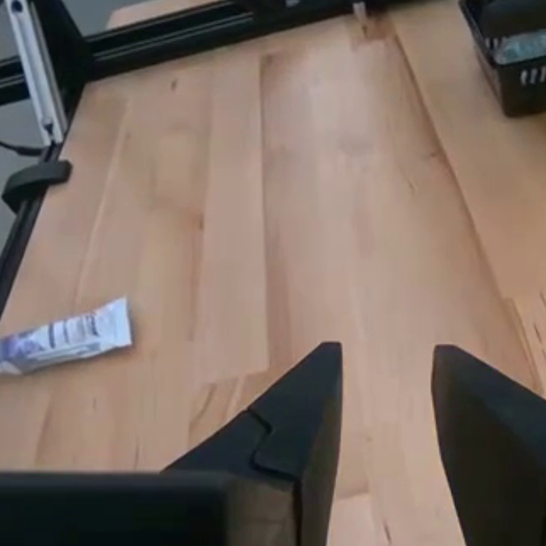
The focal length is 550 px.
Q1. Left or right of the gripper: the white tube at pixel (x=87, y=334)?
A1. Left.

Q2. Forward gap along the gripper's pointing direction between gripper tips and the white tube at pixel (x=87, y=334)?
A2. 20.8 cm.

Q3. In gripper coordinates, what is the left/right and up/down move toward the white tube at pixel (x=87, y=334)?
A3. Left 17.2 cm; down 10.0 cm.

